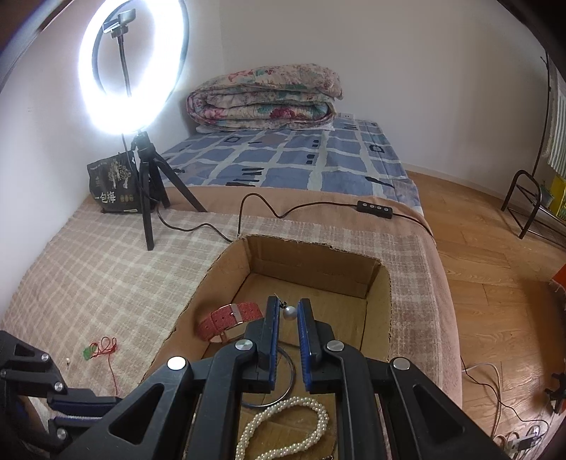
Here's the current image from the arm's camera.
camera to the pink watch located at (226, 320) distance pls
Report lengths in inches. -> 6.9 inches.
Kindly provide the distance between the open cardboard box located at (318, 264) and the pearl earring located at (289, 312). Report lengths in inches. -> 4.5 inches.
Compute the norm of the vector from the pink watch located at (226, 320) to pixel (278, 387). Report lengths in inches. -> 3.3 inches.
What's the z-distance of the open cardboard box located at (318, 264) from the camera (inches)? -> 9.5 inches.
